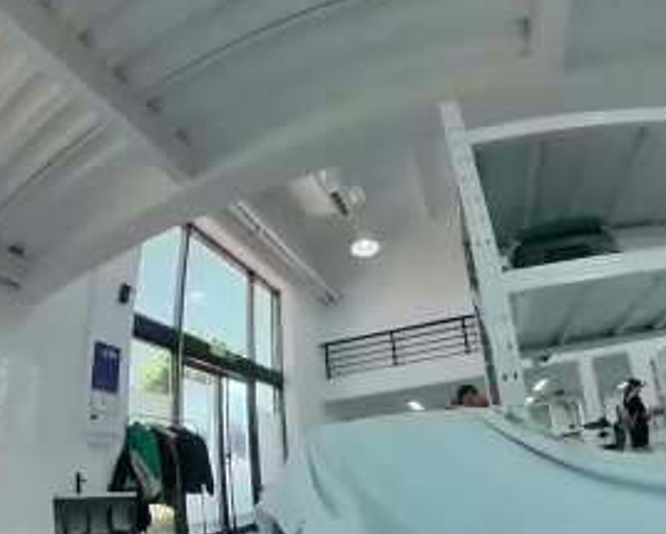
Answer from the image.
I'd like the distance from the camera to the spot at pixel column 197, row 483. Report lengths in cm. About 345.2 cm.
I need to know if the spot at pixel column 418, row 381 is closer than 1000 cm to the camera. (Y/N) Y.
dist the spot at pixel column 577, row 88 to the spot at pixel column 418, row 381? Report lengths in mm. About 5816 mm.
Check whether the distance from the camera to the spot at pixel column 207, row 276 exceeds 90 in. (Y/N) Y.
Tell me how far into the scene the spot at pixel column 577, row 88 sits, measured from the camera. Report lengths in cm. About 157.9 cm.
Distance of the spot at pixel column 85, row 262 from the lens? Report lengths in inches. About 102.4 in.
